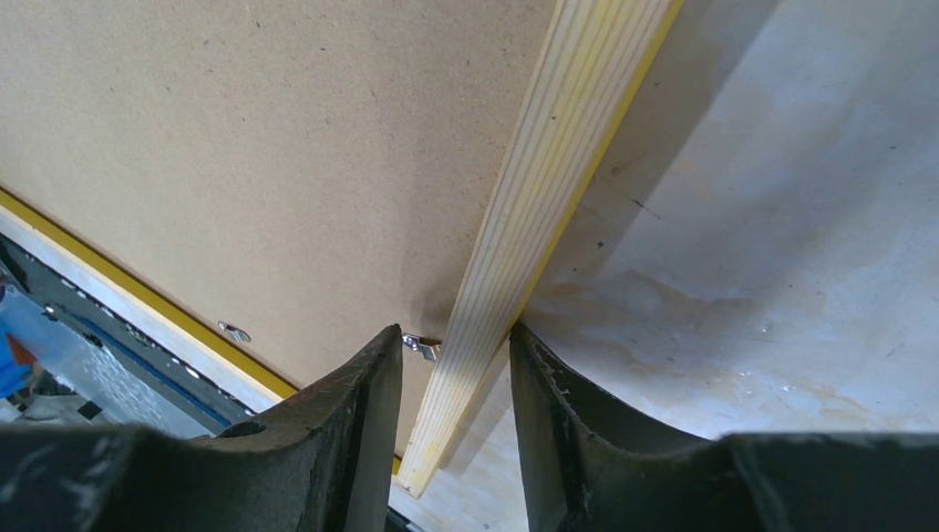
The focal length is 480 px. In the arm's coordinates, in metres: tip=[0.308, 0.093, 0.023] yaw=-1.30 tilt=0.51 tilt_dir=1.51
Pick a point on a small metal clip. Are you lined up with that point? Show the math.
Small metal clip: at (419, 344)
Going straight down, the gripper lands at: (457, 335)
Offset right in the image ≈ -0.020 m
Offset up in the image ≈ -0.024 m
Image right, in the arm's axes = (cos(yaw), sin(yaw)) = (cos(-1.30), sin(-1.30)) = (0.267, -0.964)
Image up, in the arm's axes = (-sin(yaw), cos(yaw)) = (0.964, 0.267)
Move = offset right · image right + offset up · image up = -0.020 · (0.267, -0.964) + (-0.024) · (0.964, 0.267) = (-0.028, 0.013) m
New position = tip + move = (0.308, 0.093) + (-0.028, 0.013) = (0.280, 0.106) m
Length of the move = √((-0.028)² + 0.013²) = 0.031 m
Lined up (within 0.02 m)? 0.031 ≥ 0.02, so no
